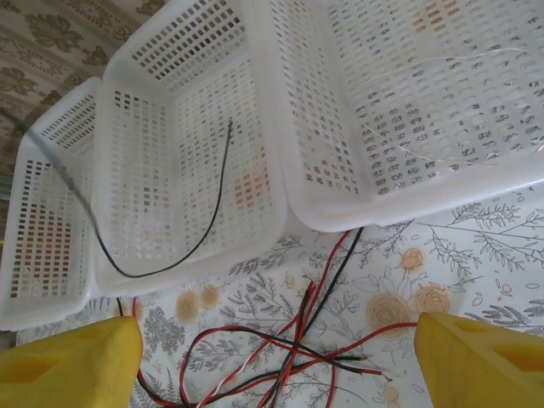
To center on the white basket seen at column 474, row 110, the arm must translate right.
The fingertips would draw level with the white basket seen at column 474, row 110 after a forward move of 229 mm.
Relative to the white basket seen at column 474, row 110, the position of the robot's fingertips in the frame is lower.
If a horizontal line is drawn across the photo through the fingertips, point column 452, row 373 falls below it.
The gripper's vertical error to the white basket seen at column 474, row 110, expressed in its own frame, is 24 mm up.
